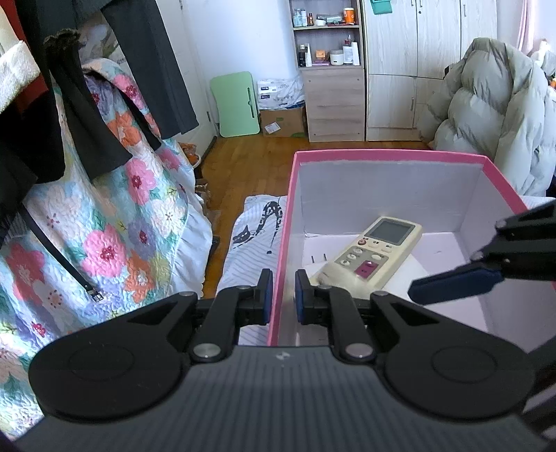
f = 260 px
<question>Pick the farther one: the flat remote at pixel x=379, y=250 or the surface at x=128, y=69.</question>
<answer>The surface at x=128, y=69 lies farther out.</answer>
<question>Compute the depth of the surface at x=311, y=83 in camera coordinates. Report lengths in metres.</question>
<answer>Depth: 1.667m.</answer>
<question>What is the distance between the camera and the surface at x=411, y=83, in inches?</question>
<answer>Roughly 58.8in.</answer>
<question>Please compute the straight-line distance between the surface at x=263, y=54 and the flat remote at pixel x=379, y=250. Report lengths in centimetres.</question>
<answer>My estimate is 207.3cm.</answer>
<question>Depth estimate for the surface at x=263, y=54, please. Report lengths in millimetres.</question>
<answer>I'd say 1787mm.</answer>
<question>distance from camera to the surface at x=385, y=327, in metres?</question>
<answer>0.072m from the camera.</answer>
